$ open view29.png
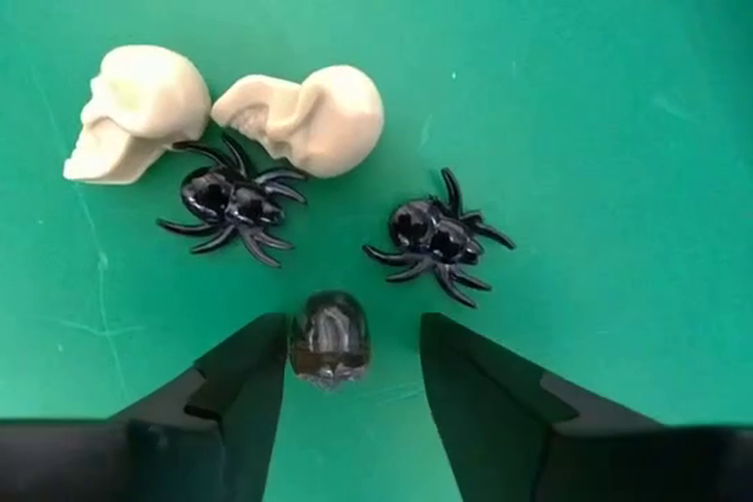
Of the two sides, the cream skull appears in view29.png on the left.
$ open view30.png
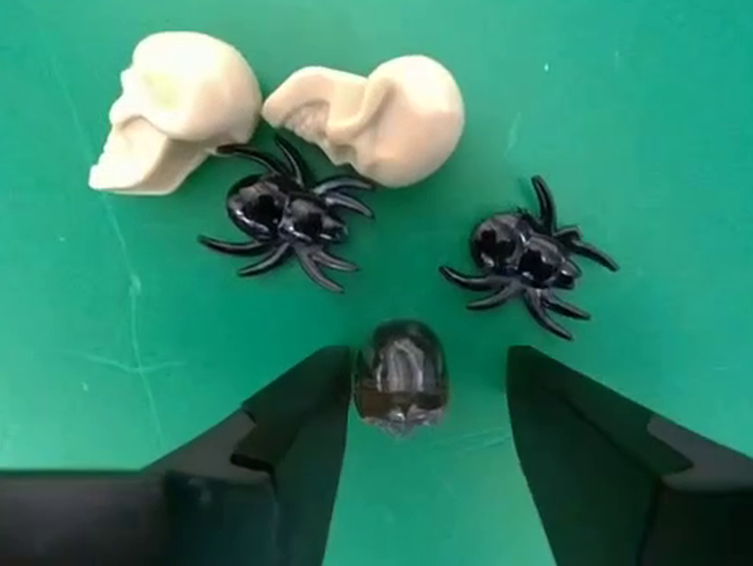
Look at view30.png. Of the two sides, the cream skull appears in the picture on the left.
